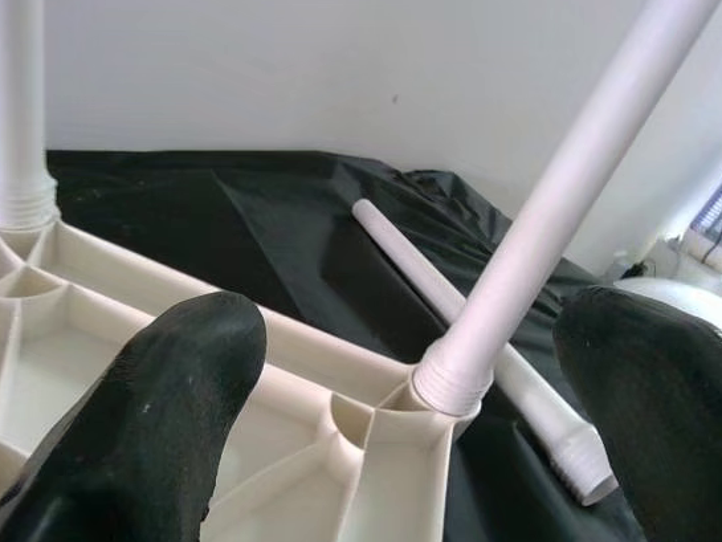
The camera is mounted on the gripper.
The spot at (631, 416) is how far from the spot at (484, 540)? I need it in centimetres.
approximately 27 cm

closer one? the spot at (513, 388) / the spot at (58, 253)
the spot at (58, 253)

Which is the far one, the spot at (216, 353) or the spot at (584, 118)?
the spot at (584, 118)

